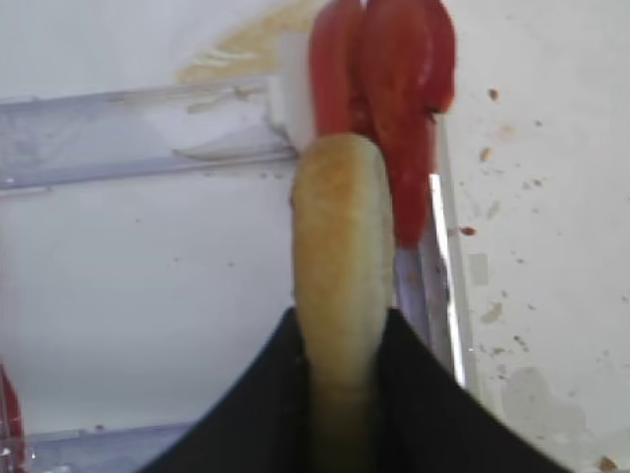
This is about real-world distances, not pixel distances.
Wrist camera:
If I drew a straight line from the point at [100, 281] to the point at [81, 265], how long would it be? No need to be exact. The distance of the point at [100, 281] from the point at [81, 265] is about 1 cm.
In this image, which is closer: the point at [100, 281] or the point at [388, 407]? Of the point at [100, 281] and the point at [388, 407], the one in front from the camera's view is the point at [388, 407].
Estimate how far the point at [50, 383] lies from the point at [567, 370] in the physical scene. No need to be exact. Measured point to point, the point at [567, 370] and the point at [50, 383] are 21 cm apart.
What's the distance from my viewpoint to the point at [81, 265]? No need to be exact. From the viewpoint of this photo, the point at [81, 265] is 27 cm away.
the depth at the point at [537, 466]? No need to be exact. Seen from the camera, the point at [537, 466] lies at a depth of 7 cm.
